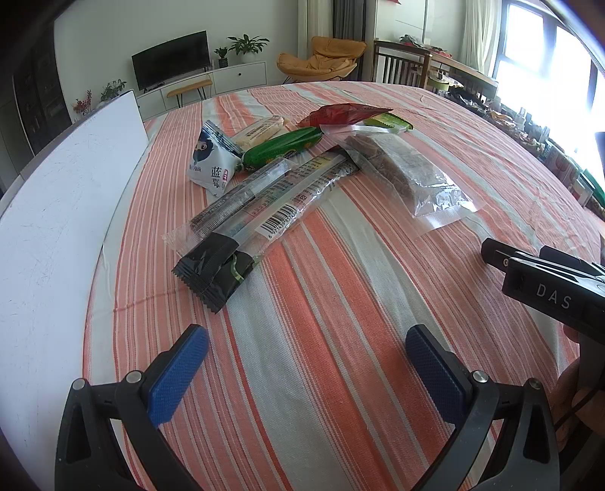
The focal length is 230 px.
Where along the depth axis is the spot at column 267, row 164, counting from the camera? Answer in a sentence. Measured from the camera, the spot at column 267, row 164 is 172 mm away.
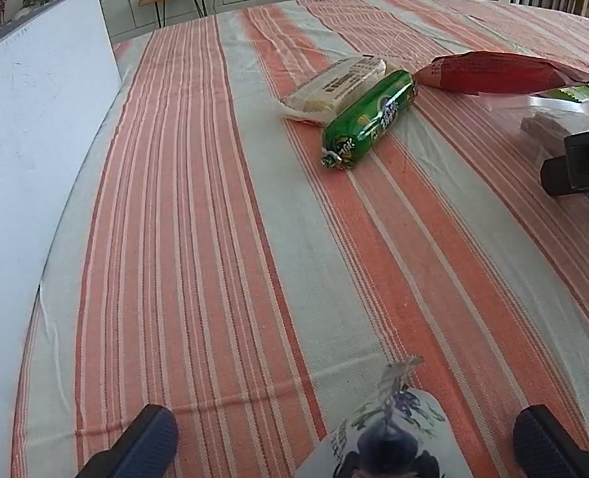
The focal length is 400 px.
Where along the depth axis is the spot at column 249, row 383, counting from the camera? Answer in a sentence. Measured from the camera, the spot at column 249, row 383 is 117 mm away.
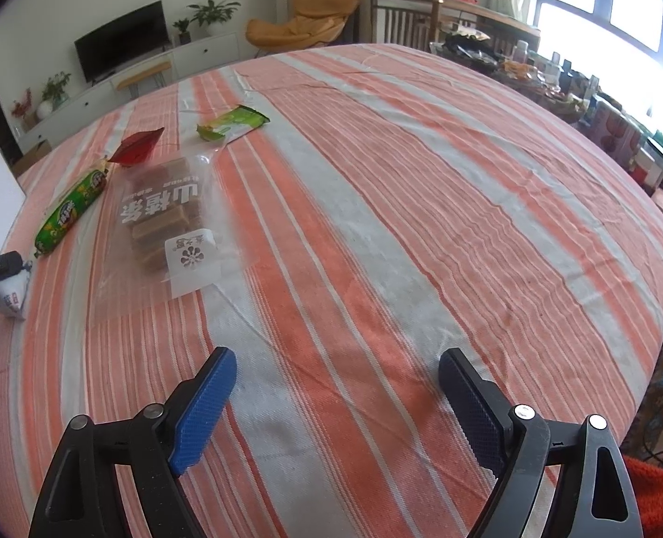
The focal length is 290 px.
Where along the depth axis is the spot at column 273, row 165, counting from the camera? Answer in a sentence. Measured from the camera, the spot at column 273, row 165 is 201 mm away.
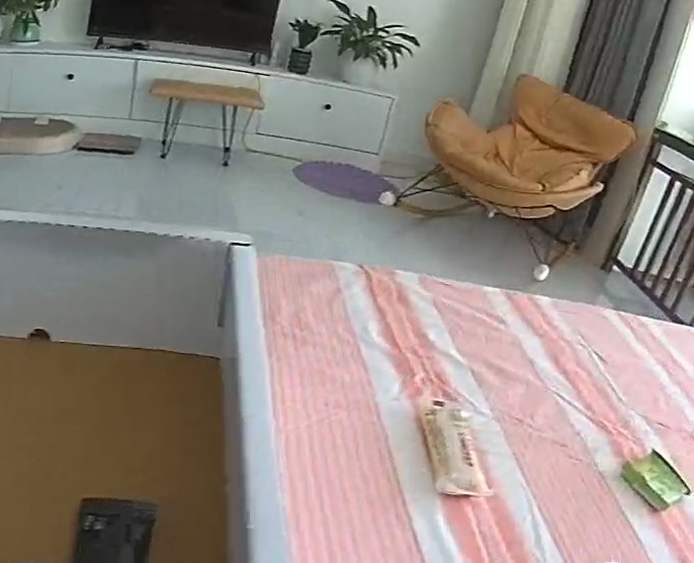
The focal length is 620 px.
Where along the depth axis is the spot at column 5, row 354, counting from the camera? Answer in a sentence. Measured from the camera, the spot at column 5, row 354 is 408 mm away.
